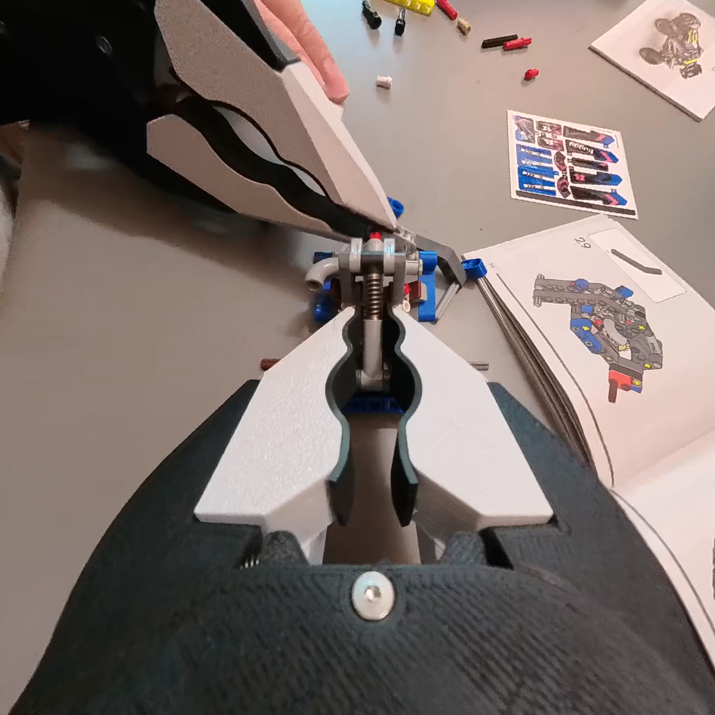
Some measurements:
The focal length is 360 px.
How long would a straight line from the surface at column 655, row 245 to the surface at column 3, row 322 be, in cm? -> 35.0
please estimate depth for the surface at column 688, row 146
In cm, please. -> 24.6
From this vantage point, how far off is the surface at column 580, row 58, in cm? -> 26.7
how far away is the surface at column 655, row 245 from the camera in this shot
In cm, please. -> 21.4
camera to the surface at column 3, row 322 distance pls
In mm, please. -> 167
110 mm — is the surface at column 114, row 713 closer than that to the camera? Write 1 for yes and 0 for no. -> 1
